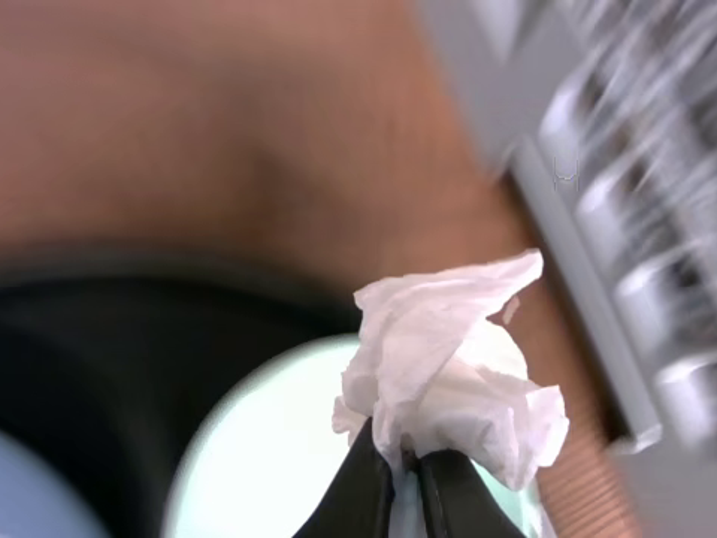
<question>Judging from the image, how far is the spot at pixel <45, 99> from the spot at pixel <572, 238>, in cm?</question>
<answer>About 24.9 centimetres apart.</answer>
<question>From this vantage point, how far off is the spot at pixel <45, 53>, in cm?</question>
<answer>About 24.2 centimetres.</answer>
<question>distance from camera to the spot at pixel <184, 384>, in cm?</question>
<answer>About 21.0 centimetres from the camera.</answer>
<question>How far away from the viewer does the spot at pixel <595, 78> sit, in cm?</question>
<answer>I'd estimate 17.9 centimetres.</answer>
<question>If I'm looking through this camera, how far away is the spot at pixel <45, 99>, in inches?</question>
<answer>Roughly 9.3 inches.</answer>
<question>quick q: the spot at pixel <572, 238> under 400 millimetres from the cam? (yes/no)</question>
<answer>Yes.</answer>
